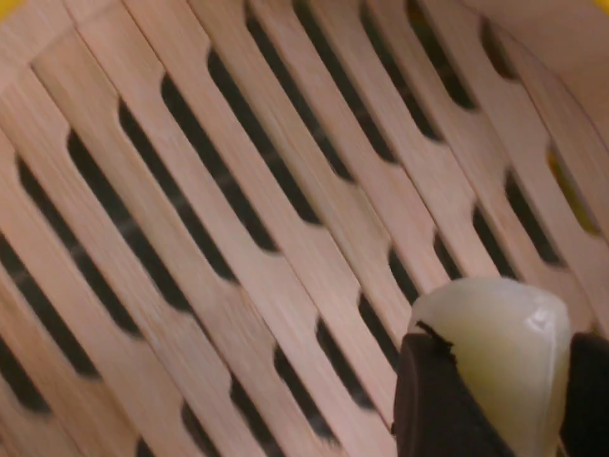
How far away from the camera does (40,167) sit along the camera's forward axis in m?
0.155

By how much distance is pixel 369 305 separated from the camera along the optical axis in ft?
0.581

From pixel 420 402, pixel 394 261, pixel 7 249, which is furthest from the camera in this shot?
pixel 394 261

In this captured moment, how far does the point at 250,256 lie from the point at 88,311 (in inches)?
1.90

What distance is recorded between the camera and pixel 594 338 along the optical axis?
0.112 m

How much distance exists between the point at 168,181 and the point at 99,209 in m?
0.021

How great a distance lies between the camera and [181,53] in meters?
0.164

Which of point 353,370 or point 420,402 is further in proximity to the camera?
point 353,370

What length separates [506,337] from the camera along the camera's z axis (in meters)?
0.104

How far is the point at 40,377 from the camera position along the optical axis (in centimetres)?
15.6

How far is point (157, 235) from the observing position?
0.531 feet

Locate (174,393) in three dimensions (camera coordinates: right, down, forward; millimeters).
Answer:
(-38, 48, 163)

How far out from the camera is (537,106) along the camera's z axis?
0.186m

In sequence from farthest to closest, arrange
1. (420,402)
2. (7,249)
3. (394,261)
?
(394,261), (7,249), (420,402)

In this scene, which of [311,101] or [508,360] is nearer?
[508,360]

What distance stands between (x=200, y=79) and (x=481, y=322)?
0.342 ft

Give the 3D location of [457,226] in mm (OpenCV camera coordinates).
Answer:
(48, -1, 181)

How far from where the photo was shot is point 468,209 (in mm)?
183

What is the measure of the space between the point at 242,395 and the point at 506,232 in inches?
3.82

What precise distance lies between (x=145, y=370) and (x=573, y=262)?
138mm

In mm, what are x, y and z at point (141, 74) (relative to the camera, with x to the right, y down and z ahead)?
(-46, -44, 161)

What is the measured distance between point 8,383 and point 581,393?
14.2 cm

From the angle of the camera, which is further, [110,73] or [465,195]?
[465,195]
